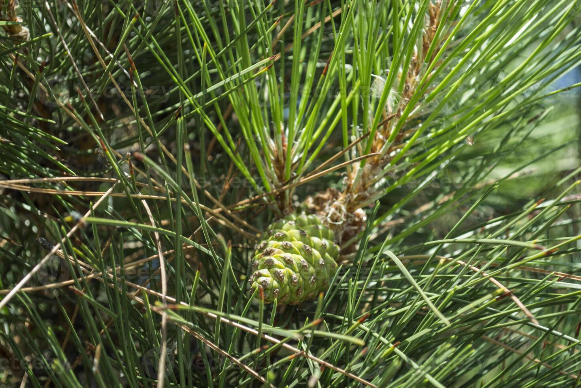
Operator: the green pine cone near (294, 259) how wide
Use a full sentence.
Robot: The true width of the green pine cone near (294, 259) is 46 mm.
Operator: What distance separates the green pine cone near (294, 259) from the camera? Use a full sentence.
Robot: From the viewpoint of this photo, the green pine cone near (294, 259) is 370 mm away.
